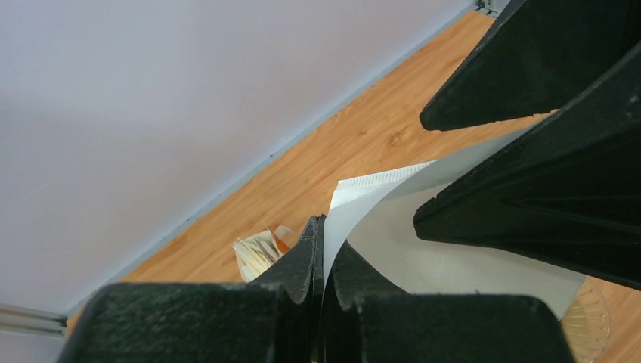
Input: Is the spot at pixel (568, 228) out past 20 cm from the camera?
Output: no
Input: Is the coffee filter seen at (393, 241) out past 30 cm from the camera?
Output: no
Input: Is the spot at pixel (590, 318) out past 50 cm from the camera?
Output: no
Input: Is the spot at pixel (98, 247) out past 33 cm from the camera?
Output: yes
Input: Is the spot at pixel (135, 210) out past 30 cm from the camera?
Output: yes
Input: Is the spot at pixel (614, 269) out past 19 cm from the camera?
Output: no
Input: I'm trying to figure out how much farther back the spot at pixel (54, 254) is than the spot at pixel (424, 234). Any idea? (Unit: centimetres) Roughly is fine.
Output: around 47 cm
